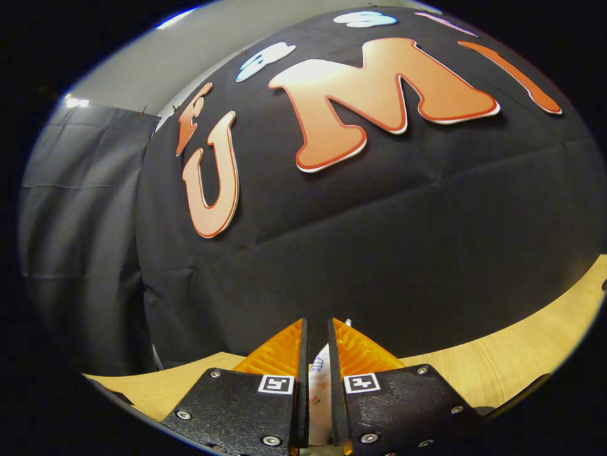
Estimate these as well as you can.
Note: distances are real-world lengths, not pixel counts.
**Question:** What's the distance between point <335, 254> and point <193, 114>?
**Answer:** around 71.1cm

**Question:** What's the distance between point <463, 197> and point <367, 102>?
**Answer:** around 20.2cm

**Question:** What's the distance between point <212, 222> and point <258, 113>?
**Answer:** around 28.9cm

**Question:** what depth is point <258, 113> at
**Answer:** around 34.5cm

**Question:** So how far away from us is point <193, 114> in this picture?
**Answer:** around 53.4cm

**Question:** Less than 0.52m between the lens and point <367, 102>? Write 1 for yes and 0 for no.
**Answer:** 1

